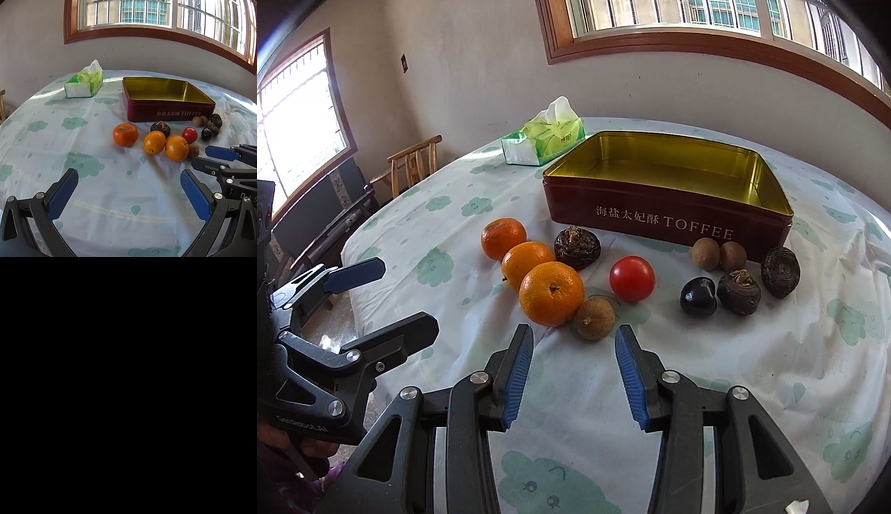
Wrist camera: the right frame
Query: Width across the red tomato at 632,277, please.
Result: Around 3.1 cm
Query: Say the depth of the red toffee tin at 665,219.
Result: Around 19.1 cm
